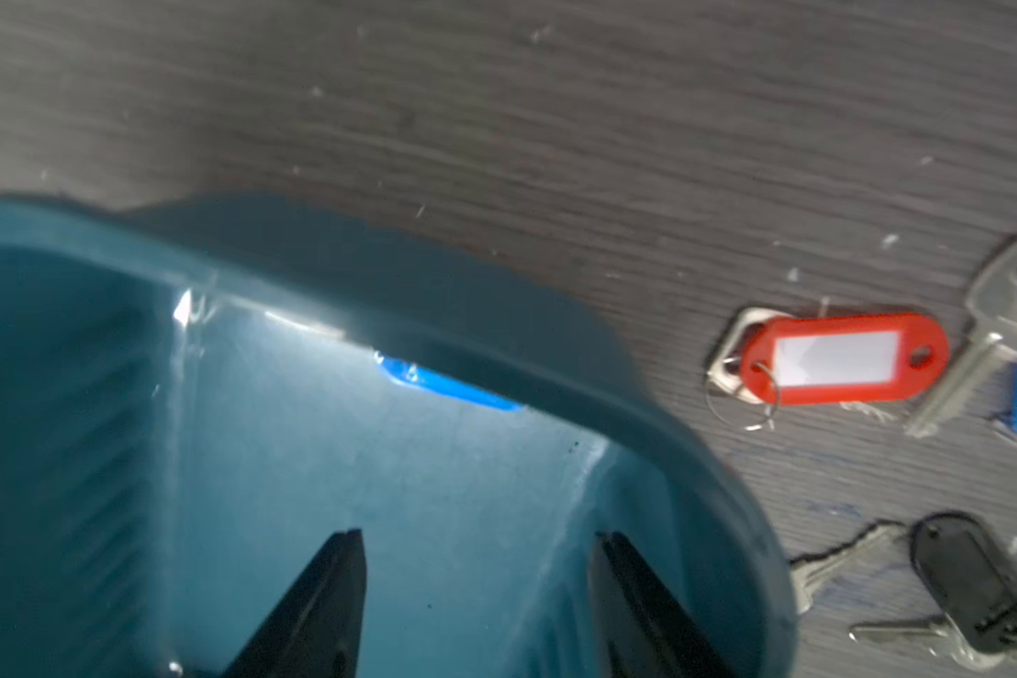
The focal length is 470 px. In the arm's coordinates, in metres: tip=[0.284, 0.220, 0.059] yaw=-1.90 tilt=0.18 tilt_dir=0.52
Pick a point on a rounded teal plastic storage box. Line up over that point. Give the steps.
Rounded teal plastic storage box: pixel (175, 417)
Where the gripper would land: (514, 415)
Gap right in the image ≈ -0.106 m
Gap up in the image ≈ -0.008 m
Image right, in the arm's axes = (cos(yaw), sin(yaw)) = (cos(-1.90), sin(-1.90)) = (-0.323, -0.946)
Image up, in the arm's axes = (-sin(yaw), cos(yaw)) = (0.946, -0.323)
Move = gap right * image right + gap up * image up = -0.106 * (-0.323, -0.946) + (-0.008) * (0.946, -0.323) = (0.027, 0.103) m
Goal = tip + move = (0.284, 0.220) + (0.027, 0.103) = (0.311, 0.323) m
Distance to move = sqrt(0.027^2 + 0.103^2) = 0.106 m
Already lined up (within 0.02 m)? 0.106 >= 0.02, so no
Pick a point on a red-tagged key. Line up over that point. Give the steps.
Red-tagged key: pixel (872, 356)
Where the gripper would land: (514, 415)
Gap right in the image ≈ 0.088 m
Gap up in the image ≈ 0.026 m
Image right, in the arm's axes = (cos(yaw), sin(yaw)) = (cos(-1.90), sin(-1.90)) = (-0.323, -0.946)
Image up, in the arm's axes = (-sin(yaw), cos(yaw)) = (0.946, -0.323)
Move = gap right * image right + gap up * image up = 0.088 * (-0.323, -0.946) + 0.026 * (0.946, -0.323) = (-0.004, -0.092) m
Goal = tip + move = (0.284, 0.220) + (-0.004, -0.092) = (0.280, 0.128) m
Distance to move = sqrt((-0.004)^2 + (-0.092)^2) = 0.092 m
Already lined up (within 0.02 m)? 0.092 >= 0.02, so no
